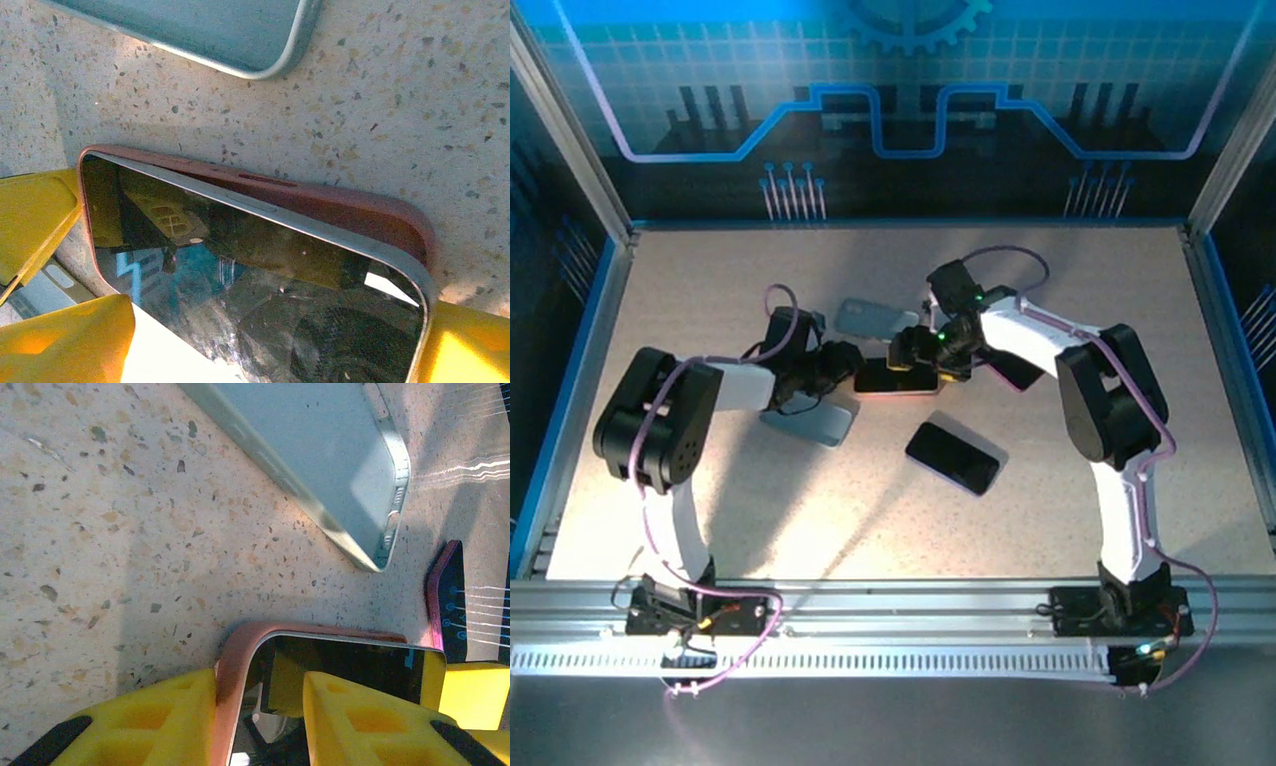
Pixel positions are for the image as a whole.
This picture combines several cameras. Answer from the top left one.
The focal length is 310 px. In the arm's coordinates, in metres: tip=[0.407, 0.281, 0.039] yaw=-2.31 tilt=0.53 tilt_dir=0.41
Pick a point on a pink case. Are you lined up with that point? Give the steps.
Pink case: pixel (319, 203)
Where the gripper would land: (266, 303)
Offset right in the image ≈ 0.012 m
Offset up in the image ≈ 0.031 m
Image right, in the arm's axes = (cos(yaw), sin(yaw)) = (cos(-2.31), sin(-2.31)) = (-0.674, -0.739)
Image up, in the arm's axes = (-sin(yaw), cos(yaw)) = (0.739, -0.674)
Move = offset right × image right + offset up × image up = 0.012 × (-0.674, -0.739) + 0.031 × (0.739, -0.674) = (0.015, -0.030) m
New position = tip + move = (0.407, 0.281) + (0.015, -0.030) = (0.422, 0.251) m
Length of the move = √(0.015² + (-0.030)²) = 0.034 m
Lined up (within 0.02 m)? 0.034 ≥ 0.02, so no
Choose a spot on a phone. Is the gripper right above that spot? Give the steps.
Phone: pixel (239, 256)
Where the gripper would land: (266, 303)
Offset right in the image ≈ -0.010 m
Offset up in the image ≈ 0.014 m
Image right, in the arm's axes = (cos(yaw), sin(yaw)) = (cos(-2.31), sin(-2.31)) = (-0.674, -0.739)
Image up, in the arm's axes = (-sin(yaw), cos(yaw)) = (0.739, -0.674)
Move = offset right × image right + offset up × image up = -0.010 × (-0.674, -0.739) + 0.014 × (0.739, -0.674) = (0.017, -0.002) m
New position = tip + move = (0.407, 0.281) + (0.017, -0.002) = (0.424, 0.279) m
Length of the move = √(0.017² + (-0.002)²) = 0.017 m
Lined up (within 0.02 m)? 0.017 < 0.02, so yes
